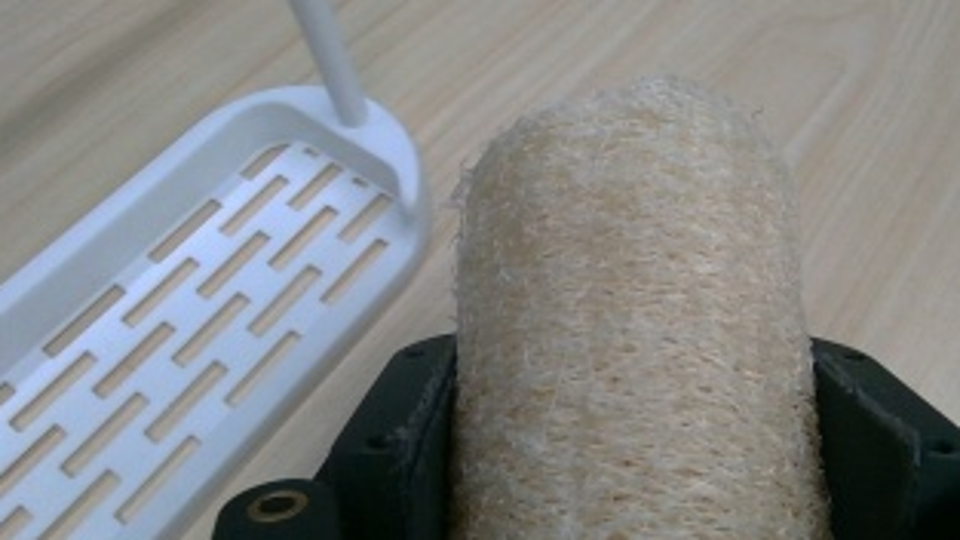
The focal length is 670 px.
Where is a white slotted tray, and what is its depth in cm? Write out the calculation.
Position in the image: (108, 381)
Edge pixels: (37, 257), (246, 451)
Size in the image = sqrt((246 - 37)^2 + (451 - 257)^2) = 285 px
True size: about 6.7 cm
Depth = focal length * true size / size in the image = 670 * 6.7 / 285 = 15.8 cm
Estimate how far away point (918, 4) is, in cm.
21.5
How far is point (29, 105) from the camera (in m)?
0.191
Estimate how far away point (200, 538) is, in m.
0.142
